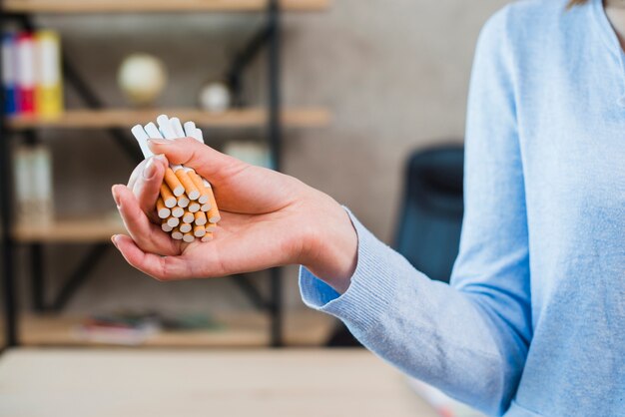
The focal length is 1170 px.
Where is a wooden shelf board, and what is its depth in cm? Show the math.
Position in the image: (182, 114)
Edge pixels: (8, 120), (328, 117)
Size in the image = sqrt((328 - 8)^2 + (120 - 117)^2) = 320 px
Actual size ≈ 99.0 cm
Distance from the camera = focal length * actual size / size in the image = 1170 * 99.0 / 320 = 362.0 cm
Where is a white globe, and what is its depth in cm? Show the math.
Position in the image: (142, 78)
Edge pixels: (139, 54), (145, 105)
Size in the image = sqrt((145 - 139)^2 + (105 - 54)^2) = 51 px
Actual size ≈ 16.2 cm
Distance from the camera = focal length * actual size / size in the image = 1170 * 16.2 / 51 = 371.6 cm
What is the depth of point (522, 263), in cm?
174.1
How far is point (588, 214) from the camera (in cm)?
163.5
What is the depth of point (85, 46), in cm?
397.5
